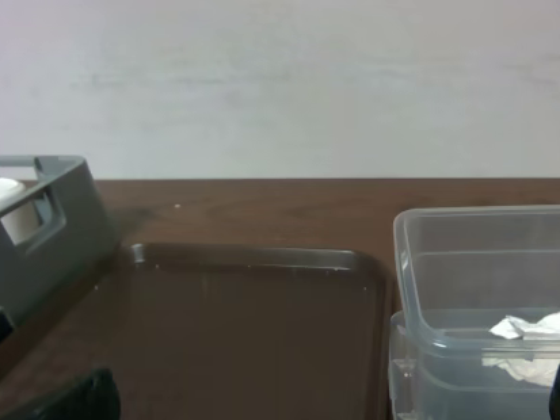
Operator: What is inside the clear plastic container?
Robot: Crumpled white material
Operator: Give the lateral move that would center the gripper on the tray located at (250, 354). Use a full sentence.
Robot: Laterally, the tray located at (250, 354) lies away from the gripper tips by 0.058 meters to the left.
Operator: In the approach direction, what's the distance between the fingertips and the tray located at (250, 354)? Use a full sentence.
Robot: Moving straight along its axis, the tool tip reaches the level of the tray located at (250, 354) after 0.195 meters.
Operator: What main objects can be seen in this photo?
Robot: Grey caddy, brown tray, clear plastic container, crumpled white material, white cylindrical item
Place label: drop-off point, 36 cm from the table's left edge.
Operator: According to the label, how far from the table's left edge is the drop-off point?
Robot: The label puts the drop-off point 36 cm from the table's left edge.
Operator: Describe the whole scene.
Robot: A dark brown tray sits on a brown wooden surface in front of a pale wall. A grey caddy holding a white item is on the left, and a clear plastic container with crumpled white material in it is on the right. Dark gripper parts show at the lower edges of the photo.
